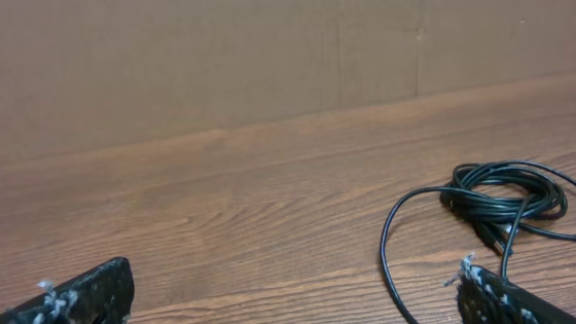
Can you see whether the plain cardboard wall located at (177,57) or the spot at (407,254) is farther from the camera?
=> Farther: the plain cardboard wall located at (177,57)
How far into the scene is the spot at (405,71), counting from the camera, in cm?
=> The spot at (405,71) sits about 61.0 centimetres away.
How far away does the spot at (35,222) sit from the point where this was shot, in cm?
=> The camera is 44.2 centimetres from the spot at (35,222).
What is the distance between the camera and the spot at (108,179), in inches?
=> That's 20.3 inches.
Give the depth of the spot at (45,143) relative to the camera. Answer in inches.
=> I'd say 24.0 inches.
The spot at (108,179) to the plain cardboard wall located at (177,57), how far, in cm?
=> About 22.4 centimetres apart.
